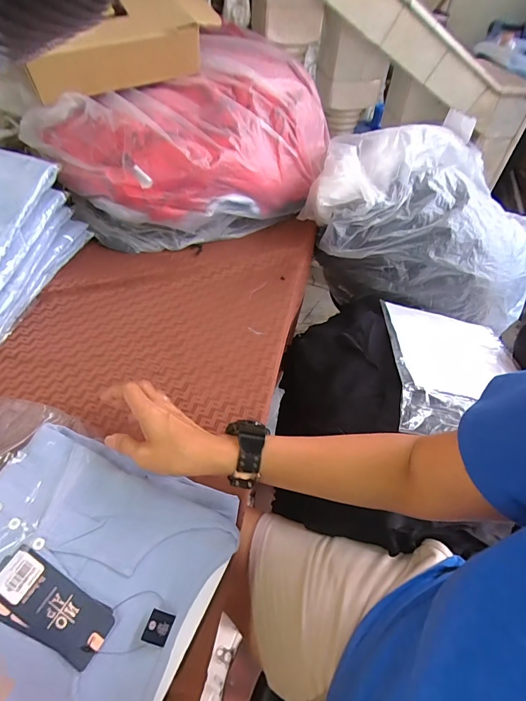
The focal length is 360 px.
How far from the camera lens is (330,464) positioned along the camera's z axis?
0.365 metres

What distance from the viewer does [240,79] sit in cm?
62.1

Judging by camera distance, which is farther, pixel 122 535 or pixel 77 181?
pixel 77 181

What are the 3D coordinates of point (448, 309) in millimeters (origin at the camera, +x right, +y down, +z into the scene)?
(364, -81, 700)

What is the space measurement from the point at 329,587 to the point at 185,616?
18.8 centimetres

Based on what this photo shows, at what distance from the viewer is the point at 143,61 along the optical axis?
604 mm

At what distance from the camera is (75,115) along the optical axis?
553mm

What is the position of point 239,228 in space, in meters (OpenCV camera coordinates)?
(-0.049, -0.253, 0.736)

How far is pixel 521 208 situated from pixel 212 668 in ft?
9.142

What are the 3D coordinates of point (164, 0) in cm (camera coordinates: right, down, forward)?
(-16.2, -57.3, 58.2)

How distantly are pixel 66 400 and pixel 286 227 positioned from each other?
1.776ft

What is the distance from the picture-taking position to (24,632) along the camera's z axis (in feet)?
1.046

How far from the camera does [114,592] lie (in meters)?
0.343

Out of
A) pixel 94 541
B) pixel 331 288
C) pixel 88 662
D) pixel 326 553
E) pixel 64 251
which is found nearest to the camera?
pixel 88 662

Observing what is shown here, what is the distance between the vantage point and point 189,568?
14.37 inches

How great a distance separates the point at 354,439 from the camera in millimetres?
385

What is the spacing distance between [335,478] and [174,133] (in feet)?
1.839

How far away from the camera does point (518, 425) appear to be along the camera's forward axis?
248 mm

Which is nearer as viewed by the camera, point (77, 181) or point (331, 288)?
point (77, 181)

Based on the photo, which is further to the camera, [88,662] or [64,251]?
[64,251]

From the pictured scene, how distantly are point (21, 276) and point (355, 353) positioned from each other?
0.544m

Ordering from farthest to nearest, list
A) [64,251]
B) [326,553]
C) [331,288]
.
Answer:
[331,288], [64,251], [326,553]

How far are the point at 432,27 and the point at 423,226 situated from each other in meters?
0.571
